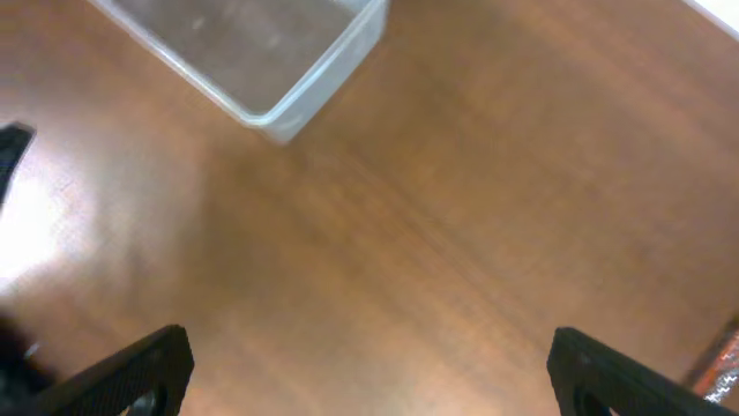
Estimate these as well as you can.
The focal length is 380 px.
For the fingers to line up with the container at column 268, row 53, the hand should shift 10.8cm left.
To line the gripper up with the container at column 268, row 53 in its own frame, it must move 5.4cm up.
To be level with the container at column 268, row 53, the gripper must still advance 36.1cm.
